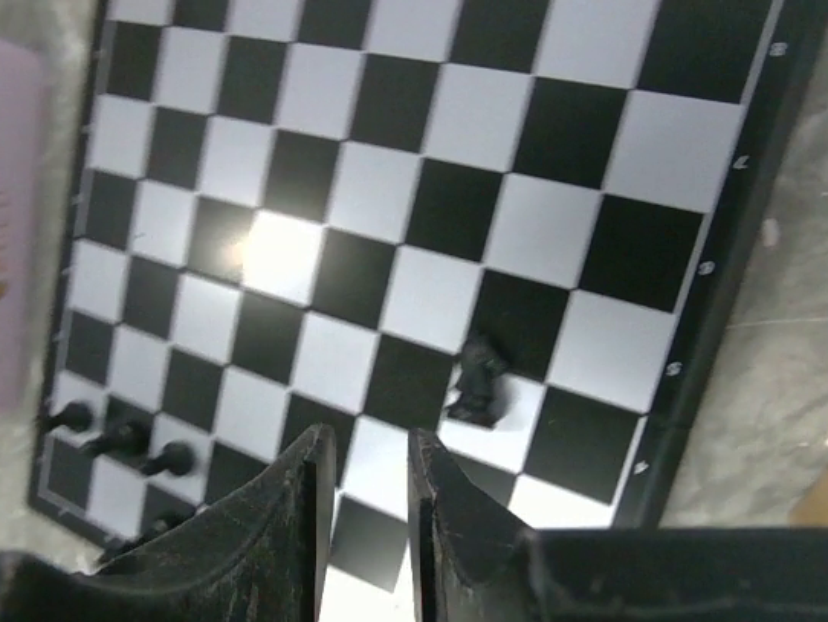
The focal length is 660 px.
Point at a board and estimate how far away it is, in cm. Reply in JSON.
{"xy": [385, 174], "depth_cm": 23.8}
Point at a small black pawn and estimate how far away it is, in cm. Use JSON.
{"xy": [75, 416], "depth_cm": 30.5}
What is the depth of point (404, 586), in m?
0.248
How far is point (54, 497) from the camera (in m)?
0.323
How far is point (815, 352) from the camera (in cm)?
20.2
